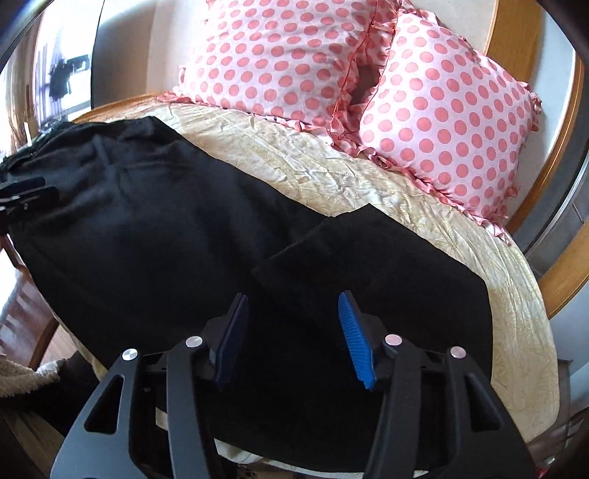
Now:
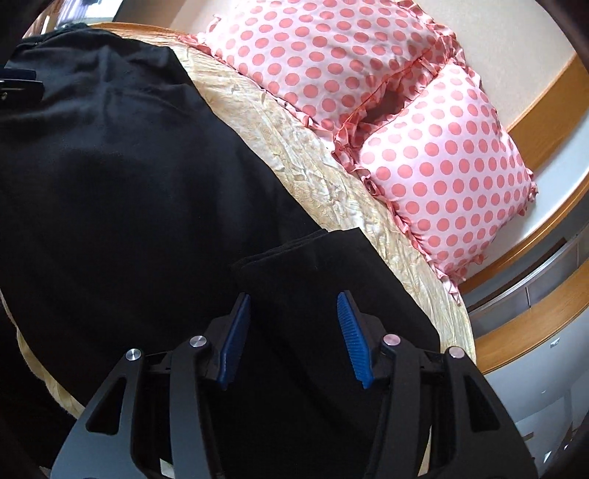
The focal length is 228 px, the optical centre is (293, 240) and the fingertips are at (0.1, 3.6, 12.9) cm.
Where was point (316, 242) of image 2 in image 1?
[322, 231]
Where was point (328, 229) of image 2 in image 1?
[337, 215]
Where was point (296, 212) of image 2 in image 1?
[301, 212]
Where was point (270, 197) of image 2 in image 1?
[275, 208]
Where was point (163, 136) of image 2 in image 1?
[173, 191]
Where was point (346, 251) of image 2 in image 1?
[359, 230]
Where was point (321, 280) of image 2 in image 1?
[338, 264]
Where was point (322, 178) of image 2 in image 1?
[327, 172]
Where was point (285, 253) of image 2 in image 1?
[291, 248]
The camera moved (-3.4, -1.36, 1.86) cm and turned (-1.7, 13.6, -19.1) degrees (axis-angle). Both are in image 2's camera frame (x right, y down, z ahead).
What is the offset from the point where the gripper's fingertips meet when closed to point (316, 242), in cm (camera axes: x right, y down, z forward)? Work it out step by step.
Same point in image 1: (322, 231)
Lens distortion: small
Without the rotation = (322, 231) rotated by (1.7, -13.6, 19.1) degrees = (271, 225)
Parallax in x = 271 - 316 = -45 px
Pixels from centre = 271 - 293 = -22 px
Depth = (focal length * move right - pixels from centre * move ahead) / parallax = (228 * (-3.4) - (-22) * 1.86) / (-45) = (-775.2 - (-40.92)) / (-45) = -734.28 / (-45) = 16.3 cm
Right of the camera = (x - centre x) * depth / focal length = (316 - 293) * 16.3 / 228 = 1.6 cm
Down from the camera = (y - centre y) * depth / focal length = (242 - 240) * 16.3 / 228 = 0.1 cm
Offset = (right, down, depth) - fingertips = (1.6, 0.1, 16.3) - (0.1, 3.6, 12.9) = (1.5, -3.5, 3.4) cm
Between the fingers? no
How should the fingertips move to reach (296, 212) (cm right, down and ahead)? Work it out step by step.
Same point in image 1: (301, 212)
Lens distortion: small
Without the rotation = (301, 212) rotated by (1.7, -13.6, 19.1) degrees = (257, 200)
Parallax in x = 257 - 296 = -39 px
Pixels from centre = 257 - 293 = -36 px
Depth = (focal length * move right - pixels from centre * move ahead) / parallax = (228 * (-3.4) - (-36) * 1.86) / (-39) = (-775.2 - (-66.96)) / (-39) = -708.24 / (-39) = 18.2 cm
Right of the camera = (x - centre x) * depth / focal length = (296 - 293) * 18.2 / 228 = 0.2 cm
Down from the camera = (y - centre y) * depth / focal length = (212 - 240) * 18.2 / 228 = -2.2 cm
Offset = (right, down, depth) - fingertips = (0.2, -2.2, 18.2) - (0.1, 3.6, 12.9) = (0.1, -5.8, 5.3) cm
Between the fingers? no
